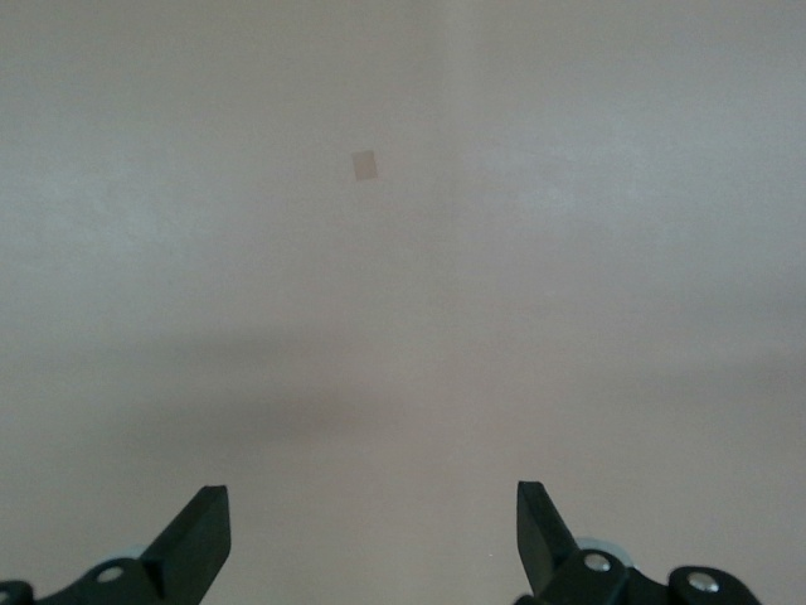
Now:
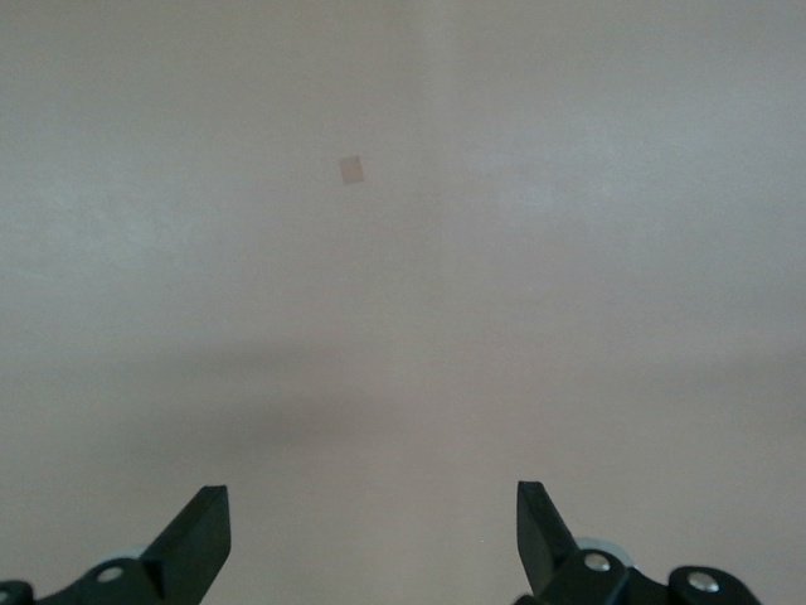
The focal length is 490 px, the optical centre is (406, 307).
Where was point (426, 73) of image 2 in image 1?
[446, 65]
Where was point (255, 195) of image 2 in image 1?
[262, 189]
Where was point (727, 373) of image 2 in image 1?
[751, 387]
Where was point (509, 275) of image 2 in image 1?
[527, 279]
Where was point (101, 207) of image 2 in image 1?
[100, 197]
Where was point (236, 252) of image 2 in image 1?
[241, 249]
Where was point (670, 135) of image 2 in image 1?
[700, 137]
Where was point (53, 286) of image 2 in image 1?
[48, 280]
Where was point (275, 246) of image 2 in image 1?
[282, 243]
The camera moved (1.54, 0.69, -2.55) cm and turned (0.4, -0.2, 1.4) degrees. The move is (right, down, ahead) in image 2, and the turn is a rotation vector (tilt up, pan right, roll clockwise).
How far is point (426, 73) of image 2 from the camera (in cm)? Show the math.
Match in image 1: (446, 65)
Lens distortion: small
Corrected for the turn = (446, 65) rotated by (-0.4, 0.2, -1.4) degrees = (442, 68)
Disparity in x = 442 − 426 = 16 px
Pixels from centre = 442 − 406 = 36 px
Depth = (focal length × move right − pixels from centre × move ahead) / disparity = (490 × 1.54 − 36 × (-2.55)) / 16 = (754.6 − (-91.8)) / 16 = 846.4 / 16 = 52.9 cm
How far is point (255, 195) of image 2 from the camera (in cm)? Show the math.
Match in image 1: (262, 189)
Lens distortion: small
Corrected for the turn = (262, 189) rotated by (-0.4, 0.2, -1.4) degrees = (261, 196)
Disparity in x = 261 − 255 = 6 px, too small to triangulate
Depth by eye ≈ 55.0 cm
